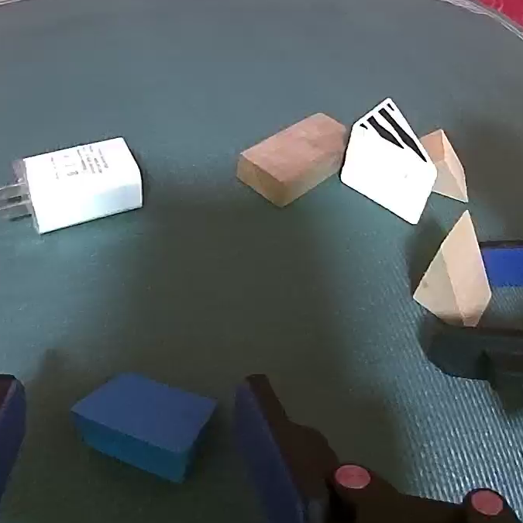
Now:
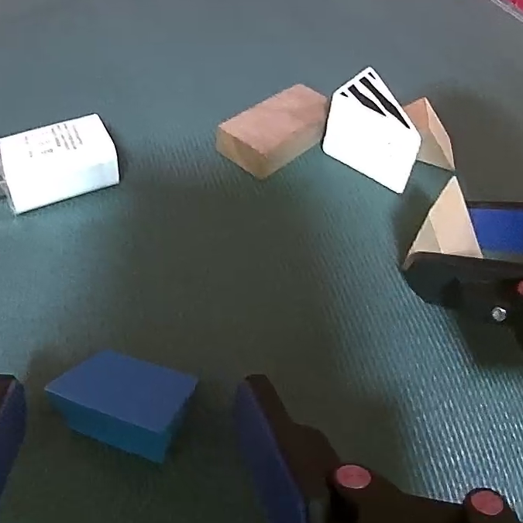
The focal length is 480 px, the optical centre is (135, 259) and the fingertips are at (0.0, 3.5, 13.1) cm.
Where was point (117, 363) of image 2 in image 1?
[139, 386]
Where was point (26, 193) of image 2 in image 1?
[51, 213]
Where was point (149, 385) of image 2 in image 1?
[169, 408]
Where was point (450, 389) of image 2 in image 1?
[457, 416]
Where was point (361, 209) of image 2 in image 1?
[376, 238]
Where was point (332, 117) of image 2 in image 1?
[350, 147]
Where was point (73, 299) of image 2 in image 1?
[93, 318]
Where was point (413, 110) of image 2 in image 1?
[429, 142]
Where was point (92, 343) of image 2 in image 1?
[112, 363]
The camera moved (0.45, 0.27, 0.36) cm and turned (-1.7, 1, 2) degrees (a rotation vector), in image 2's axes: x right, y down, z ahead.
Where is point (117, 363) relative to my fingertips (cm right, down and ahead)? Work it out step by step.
Same point in image 1: (139, 386)
Lens distortion: small
With the camera's turn undone = (139, 386) rotated by (1.7, -1, -2) degrees = (135, 371)
Parallax in x = 135 − 117 = 18 px
Pixels from centre = 135 − 135 = 0 px
Depth = (focal length × move right − pixels from centre × move ahead) / parallax = (480 × 0.45 − 0 × 0.36) / 18 = (216 − 0) / 18 = 216 / 18 = 12.0 cm
Right of the camera = (x − centre x) × depth / focal length = (117 − 135) × 12.0 / 480 = -0.5 cm
Down from the camera = (y − centre y) × depth / focal length = (363 − 259) × 12.0 / 480 = 2.6 cm
From the fingertips = (right, down, depth) − fingertips = (-0.5, 2.6, 12.0) − (0.0, 3.5, 13.1) = (-0.5, -0.9, -1.1) cm
Would closing now pinch that exact spot? maybe
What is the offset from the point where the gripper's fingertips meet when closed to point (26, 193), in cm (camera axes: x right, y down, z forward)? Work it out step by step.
Same point in image 1: (51, 213)
Lens distortion: too large to triangulate
Depth by eye ≈ 17.7 cm
Right of the camera = (x − centre x) × depth / focal length = (26 − 135) × 17.7 / 480 = -4.0 cm
Down from the camera = (y − centre y) × depth / focal length = (193 − 259) × 17.7 / 480 = -2.4 cm
From the fingertips = (right, down, depth) − fingertips = (-4.0, -2.4, 17.7) − (0.0, 3.5, 13.1) = (-4.0, -5.9, 4.6) cm
Would closing now pinch that exact spot? no
